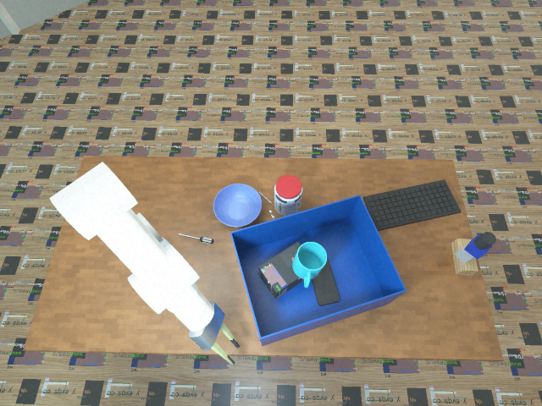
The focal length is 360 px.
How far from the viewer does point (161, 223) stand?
3.991ft

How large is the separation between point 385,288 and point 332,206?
0.941ft

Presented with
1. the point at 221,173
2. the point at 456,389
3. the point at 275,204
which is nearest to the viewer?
the point at 275,204

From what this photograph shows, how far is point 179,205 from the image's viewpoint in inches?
49.07

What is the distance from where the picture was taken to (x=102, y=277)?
1.133 m

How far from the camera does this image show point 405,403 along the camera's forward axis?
1.646 metres

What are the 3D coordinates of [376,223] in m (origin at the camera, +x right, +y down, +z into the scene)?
(0.351, 0.069, 1.192)

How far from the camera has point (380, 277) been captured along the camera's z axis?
1.078m

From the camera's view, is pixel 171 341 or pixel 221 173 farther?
pixel 221 173

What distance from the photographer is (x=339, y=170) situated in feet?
4.282

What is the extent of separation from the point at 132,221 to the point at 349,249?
70.9 cm

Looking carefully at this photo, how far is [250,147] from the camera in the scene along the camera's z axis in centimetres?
231.0

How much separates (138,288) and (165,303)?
6.6 cm

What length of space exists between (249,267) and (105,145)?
5.466 feet

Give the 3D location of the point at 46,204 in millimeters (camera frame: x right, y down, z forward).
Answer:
(-1341, 8, 2138)

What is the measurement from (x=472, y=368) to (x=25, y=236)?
2.456 m

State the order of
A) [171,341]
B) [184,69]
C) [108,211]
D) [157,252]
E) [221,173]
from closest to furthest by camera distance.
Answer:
[108,211], [157,252], [171,341], [221,173], [184,69]

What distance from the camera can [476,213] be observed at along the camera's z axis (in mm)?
2079

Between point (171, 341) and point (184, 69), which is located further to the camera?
point (184, 69)

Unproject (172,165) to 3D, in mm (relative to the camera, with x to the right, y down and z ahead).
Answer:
(-364, -139, 1323)

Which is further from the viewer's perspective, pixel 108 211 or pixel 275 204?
pixel 275 204

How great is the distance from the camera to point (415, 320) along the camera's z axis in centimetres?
106.4

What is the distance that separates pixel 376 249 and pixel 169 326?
65.1cm
